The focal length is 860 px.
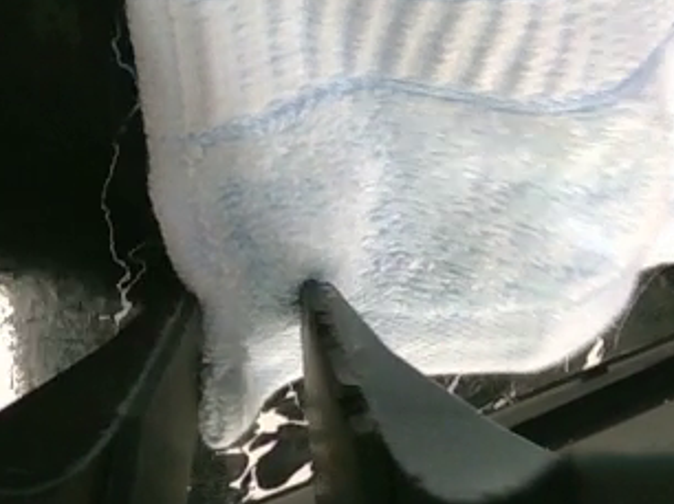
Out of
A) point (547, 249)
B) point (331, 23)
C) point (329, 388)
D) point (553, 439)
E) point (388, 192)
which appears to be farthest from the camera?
point (553, 439)

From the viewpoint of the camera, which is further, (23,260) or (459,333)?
(459,333)

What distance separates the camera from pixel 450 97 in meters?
0.143

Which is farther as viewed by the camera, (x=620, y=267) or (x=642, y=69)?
(x=620, y=267)

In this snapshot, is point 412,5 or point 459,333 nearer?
point 412,5

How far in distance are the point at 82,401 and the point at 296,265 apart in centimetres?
6.1

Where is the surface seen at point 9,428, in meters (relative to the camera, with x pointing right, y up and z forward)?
(-0.031, -0.017, 0.080)

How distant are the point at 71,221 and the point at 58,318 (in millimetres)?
20

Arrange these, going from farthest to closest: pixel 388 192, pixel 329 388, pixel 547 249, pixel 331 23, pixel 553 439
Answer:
1. pixel 553 439
2. pixel 547 249
3. pixel 388 192
4. pixel 331 23
5. pixel 329 388

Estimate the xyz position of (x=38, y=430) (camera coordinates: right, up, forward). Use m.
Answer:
(-0.028, -0.017, 0.079)

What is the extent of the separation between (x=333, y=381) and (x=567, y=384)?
18.9 centimetres

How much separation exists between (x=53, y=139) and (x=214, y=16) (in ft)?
0.092

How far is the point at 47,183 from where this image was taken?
0.120m

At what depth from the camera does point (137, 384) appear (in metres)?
0.095

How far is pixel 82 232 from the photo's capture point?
0.129 m

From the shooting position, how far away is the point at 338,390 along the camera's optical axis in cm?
9.6

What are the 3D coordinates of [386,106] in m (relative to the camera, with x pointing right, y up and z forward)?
(0.008, 0.023, 0.138)

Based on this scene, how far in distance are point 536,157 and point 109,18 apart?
8.4 cm

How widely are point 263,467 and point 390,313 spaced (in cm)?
6.2

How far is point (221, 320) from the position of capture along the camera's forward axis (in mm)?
146

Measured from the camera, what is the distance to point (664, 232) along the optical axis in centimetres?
20.2

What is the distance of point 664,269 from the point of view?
0.252 m

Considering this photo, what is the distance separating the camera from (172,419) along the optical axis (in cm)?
11.9
